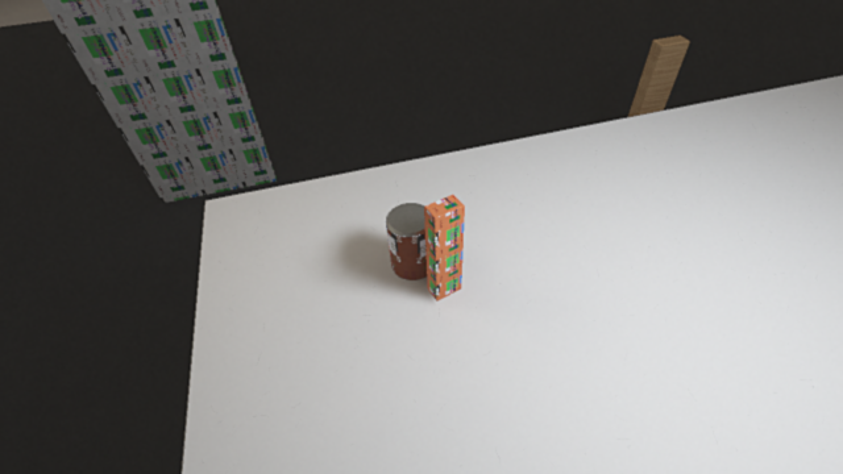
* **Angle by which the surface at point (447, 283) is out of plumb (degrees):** 0
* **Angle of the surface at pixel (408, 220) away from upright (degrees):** 90
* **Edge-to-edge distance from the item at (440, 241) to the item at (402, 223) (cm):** 2
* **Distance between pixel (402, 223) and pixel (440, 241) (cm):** 8
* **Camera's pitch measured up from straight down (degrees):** 44
